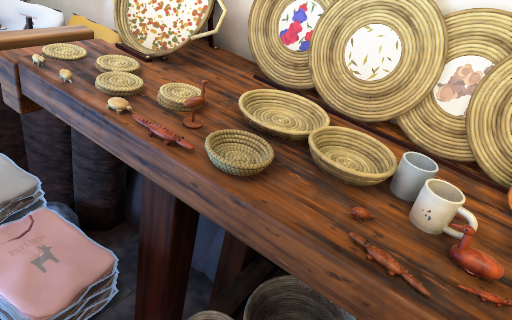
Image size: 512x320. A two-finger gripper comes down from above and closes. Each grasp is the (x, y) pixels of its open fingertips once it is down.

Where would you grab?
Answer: [[368, 272], [398, 255]]

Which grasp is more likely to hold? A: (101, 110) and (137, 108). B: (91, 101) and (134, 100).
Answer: A

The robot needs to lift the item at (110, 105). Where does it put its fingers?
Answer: [[97, 111], [140, 108]]

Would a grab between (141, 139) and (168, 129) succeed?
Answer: Yes

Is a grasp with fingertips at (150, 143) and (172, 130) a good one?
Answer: Yes

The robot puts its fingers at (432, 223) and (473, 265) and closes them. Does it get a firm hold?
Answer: No

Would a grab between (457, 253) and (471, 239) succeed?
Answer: Yes

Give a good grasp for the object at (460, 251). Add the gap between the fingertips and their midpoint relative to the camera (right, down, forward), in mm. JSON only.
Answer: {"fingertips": [[452, 232], [506, 278]], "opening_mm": 88, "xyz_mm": [315, 134, 537]}

